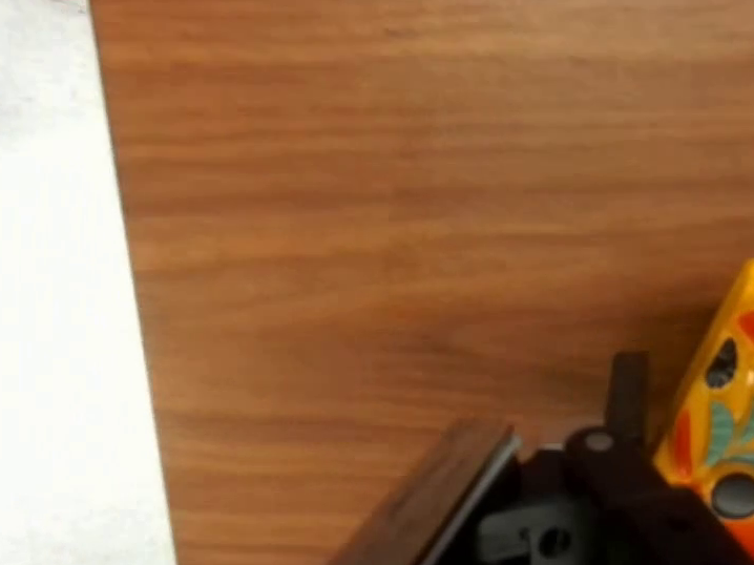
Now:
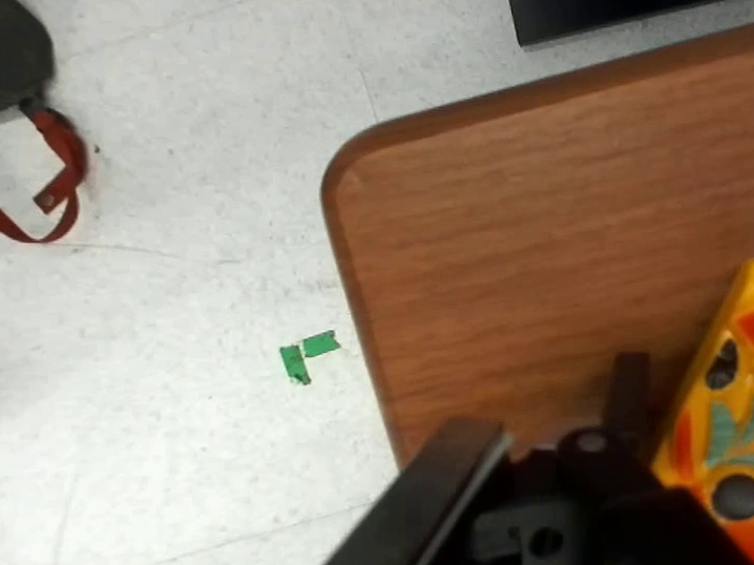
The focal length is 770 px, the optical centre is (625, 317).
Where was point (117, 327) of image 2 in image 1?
hidden
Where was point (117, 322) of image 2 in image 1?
hidden
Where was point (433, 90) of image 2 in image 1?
out of view
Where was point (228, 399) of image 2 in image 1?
hidden
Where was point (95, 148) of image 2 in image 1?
out of view
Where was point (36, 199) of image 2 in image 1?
out of view
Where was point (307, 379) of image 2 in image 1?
hidden
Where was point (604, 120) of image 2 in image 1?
out of view
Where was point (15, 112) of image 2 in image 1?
out of view
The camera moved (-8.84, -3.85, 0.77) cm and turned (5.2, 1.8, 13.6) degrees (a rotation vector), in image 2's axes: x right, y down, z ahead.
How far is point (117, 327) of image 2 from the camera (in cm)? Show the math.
Same point in image 1: hidden, so can't triangulate
Depth by eye: about 95.7 cm
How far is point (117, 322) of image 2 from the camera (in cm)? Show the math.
Same point in image 1: hidden, so can't triangulate
Depth by eye: about 95.6 cm
